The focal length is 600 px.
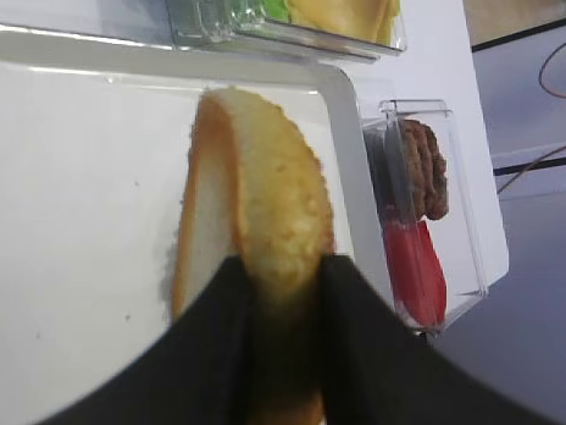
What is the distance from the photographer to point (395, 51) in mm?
445

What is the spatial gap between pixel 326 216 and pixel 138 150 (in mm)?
223

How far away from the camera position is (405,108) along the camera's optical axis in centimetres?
50.7

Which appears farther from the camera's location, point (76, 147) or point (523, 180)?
point (523, 180)

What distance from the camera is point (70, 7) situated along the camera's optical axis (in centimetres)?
30.3

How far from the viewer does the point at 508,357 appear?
6.213 feet

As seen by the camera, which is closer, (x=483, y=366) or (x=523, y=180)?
(x=523, y=180)

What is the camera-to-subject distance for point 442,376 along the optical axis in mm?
75

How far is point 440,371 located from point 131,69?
0.281 meters

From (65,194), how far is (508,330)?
1.816m

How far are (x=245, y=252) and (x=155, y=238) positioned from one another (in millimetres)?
224

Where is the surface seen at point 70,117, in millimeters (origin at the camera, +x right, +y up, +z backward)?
(-104, 46, -291)

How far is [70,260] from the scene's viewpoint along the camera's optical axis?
0.283 meters

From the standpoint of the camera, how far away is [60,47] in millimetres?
278

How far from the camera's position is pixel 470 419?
0.210 feet

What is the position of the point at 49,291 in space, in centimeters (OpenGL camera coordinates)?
(-10.5, -3.5, -27.3)

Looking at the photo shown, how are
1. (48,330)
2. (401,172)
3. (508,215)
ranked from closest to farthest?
(48,330), (401,172), (508,215)

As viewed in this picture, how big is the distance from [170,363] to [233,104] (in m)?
0.070

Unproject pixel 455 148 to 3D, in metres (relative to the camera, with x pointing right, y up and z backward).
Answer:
(0.167, 0.062, -0.579)

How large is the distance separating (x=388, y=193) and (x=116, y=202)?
10.26 inches

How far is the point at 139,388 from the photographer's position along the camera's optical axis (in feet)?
0.236

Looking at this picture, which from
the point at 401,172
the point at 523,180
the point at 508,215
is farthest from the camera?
the point at 508,215
